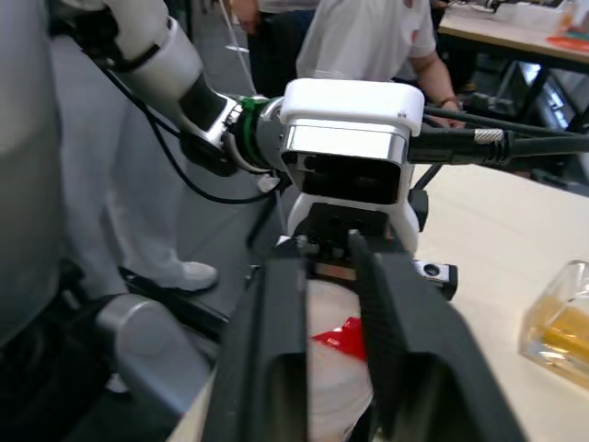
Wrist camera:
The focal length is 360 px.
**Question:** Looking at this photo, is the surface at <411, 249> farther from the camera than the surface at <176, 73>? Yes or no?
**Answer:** No

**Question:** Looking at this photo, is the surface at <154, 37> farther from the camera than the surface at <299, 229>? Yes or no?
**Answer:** Yes

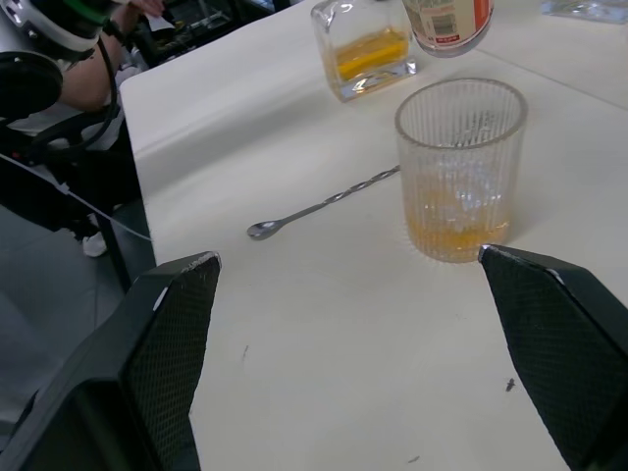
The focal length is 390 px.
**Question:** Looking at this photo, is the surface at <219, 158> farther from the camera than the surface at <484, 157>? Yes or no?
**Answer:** Yes

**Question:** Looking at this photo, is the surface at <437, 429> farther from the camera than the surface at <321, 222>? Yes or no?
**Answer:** No

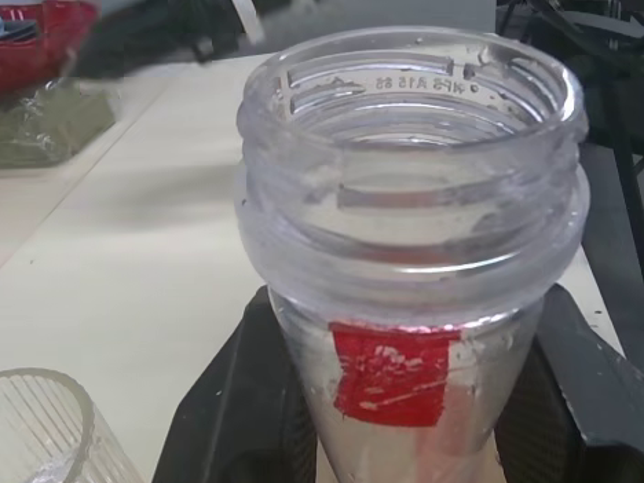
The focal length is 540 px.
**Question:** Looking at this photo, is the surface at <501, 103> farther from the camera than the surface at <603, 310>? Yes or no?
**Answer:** No

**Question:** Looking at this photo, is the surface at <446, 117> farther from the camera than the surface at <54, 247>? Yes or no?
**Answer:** No

